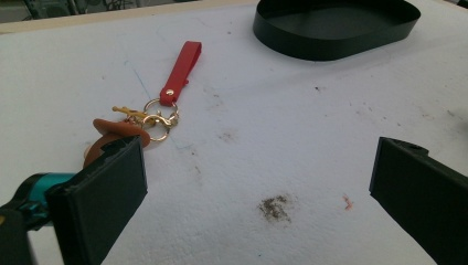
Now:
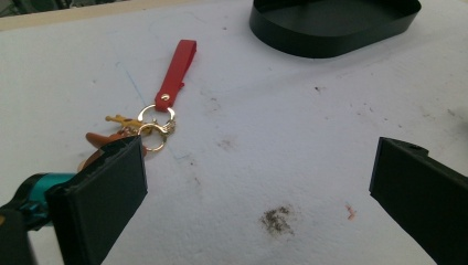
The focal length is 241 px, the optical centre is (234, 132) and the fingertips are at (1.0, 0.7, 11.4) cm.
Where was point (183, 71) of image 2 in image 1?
[187, 70]
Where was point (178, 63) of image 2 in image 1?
[183, 62]
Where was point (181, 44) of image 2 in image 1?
[186, 45]
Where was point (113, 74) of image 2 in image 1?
[121, 71]
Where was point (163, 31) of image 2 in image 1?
[170, 34]
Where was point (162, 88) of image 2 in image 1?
[167, 85]
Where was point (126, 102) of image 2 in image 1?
[132, 96]
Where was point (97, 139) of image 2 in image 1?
[104, 124]
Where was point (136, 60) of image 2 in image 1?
[143, 59]
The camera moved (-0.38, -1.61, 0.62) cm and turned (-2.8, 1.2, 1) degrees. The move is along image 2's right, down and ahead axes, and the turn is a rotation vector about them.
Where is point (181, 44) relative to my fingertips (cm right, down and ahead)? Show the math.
Same point in image 1: (186, 45)
Lens distortion: small
Corrected for the turn = (186, 45) rotated by (2.8, -1.2, -1) degrees = (178, 32)
Shift in y = 32 - 44 = -12 px
Pixels from centre = 32 - 132 = -100 px
Depth = (focal length * move down - pixels from centre * move ahead) / shift = (241 * (-1.61) - (-100) * 0.62) / (-12) = (-388.01 - (-62)) / (-12) = -326.01 / (-12) = 27.2 cm
Right of the camera = (x - centre x) * depth / focal length = (181 - 234) * 27.2 / 241 = -6.0 cm
Down from the camera = (y - centre y) * depth / focal length = (44 - 132) * 27.2 / 241 = -9.9 cm
From the fingertips = (right, down, depth) - fingertips = (-6.0, -9.9, 27.2) - (1.0, 0.7, 11.4) = (-7.0, -10.6, 15.8) cm
Between the fingers? no
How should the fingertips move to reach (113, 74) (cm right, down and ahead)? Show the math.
Same point in image 1: (121, 71)
Lens distortion: small
Corrected for the turn = (121, 71) rotated by (2.8, -1.2, -1) degrees = (112, 60)
Shift in y = 60 - 74 = -14 px
Pixels from centre = 60 - 132 = -72 px
Depth = (focal length * move down - pixels from centre * move ahead) / shift = (241 * (-1.61) - (-72) * 0.62) / (-14) = (-388.01 - (-44.64)) / (-14) = -343.37 / (-14) = 24.5 cm
Right of the camera = (x - centre x) * depth / focal length = (113 - 234) * 24.5 / 241 = -12.3 cm
Down from the camera = (y - centre y) * depth / focal length = (74 - 132) * 24.5 / 241 = -5.9 cm
From the fingertips = (right, down, depth) - fingertips = (-12.3, -5.9, 24.5) - (1.0, 0.7, 11.4) = (-13.3, -6.6, 13.1) cm
Between the fingers? no
